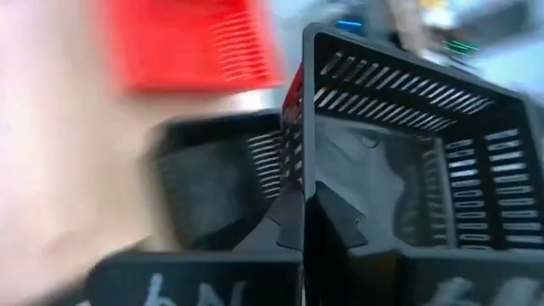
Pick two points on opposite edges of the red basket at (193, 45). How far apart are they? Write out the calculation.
True size: about 25.8 cm
Opposite edges: (108, 45), (274, 45)
Apparent size = 274 - 108 = 166 px
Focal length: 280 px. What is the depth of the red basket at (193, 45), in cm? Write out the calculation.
Depth = focal length * true size / apparent size = 280 * 25.8 / 166 = 43.5 cm
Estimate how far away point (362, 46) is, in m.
0.146
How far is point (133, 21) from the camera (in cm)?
40.5
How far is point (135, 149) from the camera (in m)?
0.375
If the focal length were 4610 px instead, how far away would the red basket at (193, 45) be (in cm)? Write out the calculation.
Depth = focal length * true size / apparent size = 4610 * 25.8 / 166 = 716.5 cm
